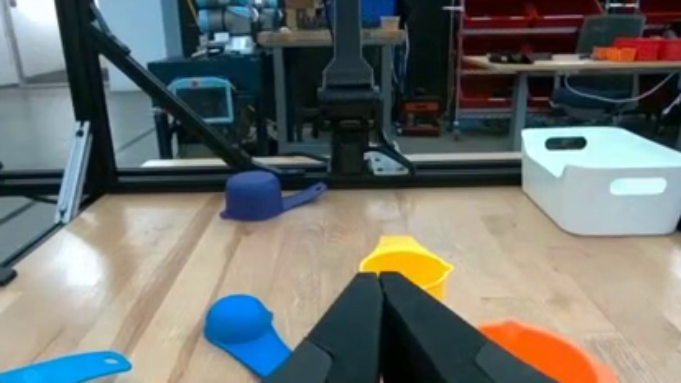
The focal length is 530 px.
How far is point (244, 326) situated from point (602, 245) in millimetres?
386

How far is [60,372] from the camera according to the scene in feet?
1.063

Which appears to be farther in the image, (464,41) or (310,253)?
(464,41)

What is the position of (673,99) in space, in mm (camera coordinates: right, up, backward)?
(2250, 621, -3667)

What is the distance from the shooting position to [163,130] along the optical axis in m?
2.822

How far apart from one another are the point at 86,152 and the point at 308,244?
1.159 feet

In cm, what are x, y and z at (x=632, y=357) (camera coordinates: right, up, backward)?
(20.9, -11.9, -38.3)

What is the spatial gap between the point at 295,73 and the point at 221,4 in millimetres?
626

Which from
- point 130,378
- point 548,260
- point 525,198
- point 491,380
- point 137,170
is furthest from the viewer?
point 137,170

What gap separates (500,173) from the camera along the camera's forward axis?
760 mm

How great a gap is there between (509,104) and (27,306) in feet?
14.352

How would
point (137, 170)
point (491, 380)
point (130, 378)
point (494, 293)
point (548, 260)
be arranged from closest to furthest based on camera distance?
point (491, 380)
point (130, 378)
point (494, 293)
point (548, 260)
point (137, 170)

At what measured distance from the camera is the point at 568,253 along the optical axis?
1.788 feet

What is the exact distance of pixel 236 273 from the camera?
51.7 cm

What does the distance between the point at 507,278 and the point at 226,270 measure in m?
0.270

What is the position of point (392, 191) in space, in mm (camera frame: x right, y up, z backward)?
(71, 0, -745)

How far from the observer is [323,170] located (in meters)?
0.808

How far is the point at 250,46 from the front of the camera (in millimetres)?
2714

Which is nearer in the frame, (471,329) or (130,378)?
(471,329)

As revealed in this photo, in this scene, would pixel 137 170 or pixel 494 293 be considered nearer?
pixel 494 293

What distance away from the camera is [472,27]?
4347 millimetres

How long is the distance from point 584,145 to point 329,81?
35.5cm

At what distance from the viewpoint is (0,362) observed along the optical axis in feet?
1.263
